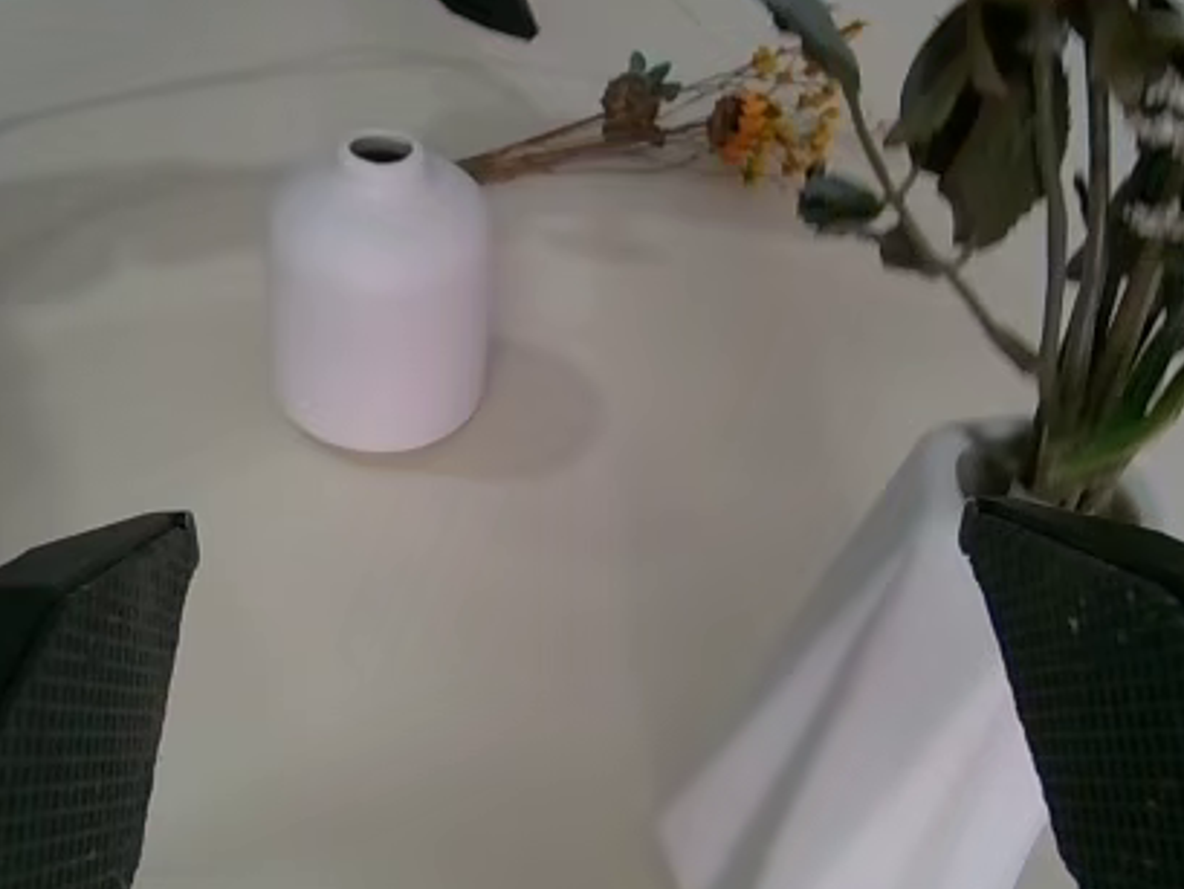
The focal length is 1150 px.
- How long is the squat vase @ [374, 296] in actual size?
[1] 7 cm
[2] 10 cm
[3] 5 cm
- 2
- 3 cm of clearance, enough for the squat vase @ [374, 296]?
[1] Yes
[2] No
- 2
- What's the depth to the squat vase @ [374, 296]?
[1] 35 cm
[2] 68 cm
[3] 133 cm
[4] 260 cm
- 1
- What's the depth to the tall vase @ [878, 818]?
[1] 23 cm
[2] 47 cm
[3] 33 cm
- 1
